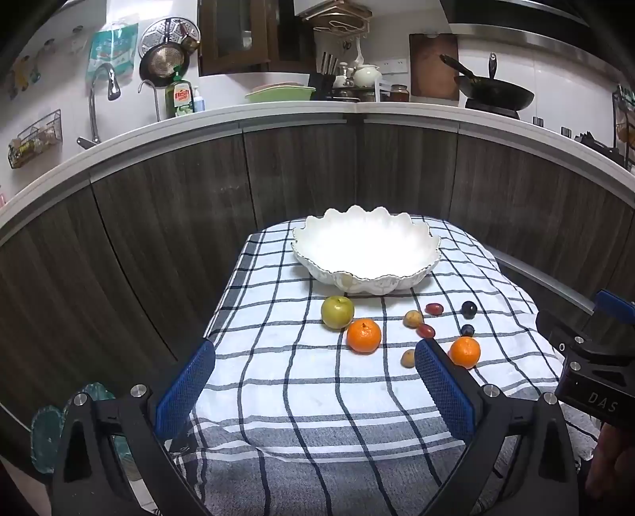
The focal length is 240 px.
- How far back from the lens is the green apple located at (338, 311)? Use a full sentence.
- From the lens, the green apple located at (338, 311) is about 0.328 m away.
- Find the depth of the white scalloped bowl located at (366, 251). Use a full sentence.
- The distance between the lens and the white scalloped bowl located at (366, 251) is 0.519 m.
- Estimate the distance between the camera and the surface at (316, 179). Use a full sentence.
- The distance between the lens and the surface at (316, 179) is 0.763 m.
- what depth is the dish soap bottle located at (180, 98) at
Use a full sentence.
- The range from the camera to the dish soap bottle located at (180, 98) is 0.673 m.
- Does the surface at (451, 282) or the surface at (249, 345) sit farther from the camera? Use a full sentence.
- In terms of distance to the camera, between the surface at (451, 282) and the surface at (249, 345) the larger belongs to the surface at (451, 282).
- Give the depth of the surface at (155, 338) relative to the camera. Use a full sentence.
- In this image, the depth of the surface at (155, 338) is roughly 0.585 m.
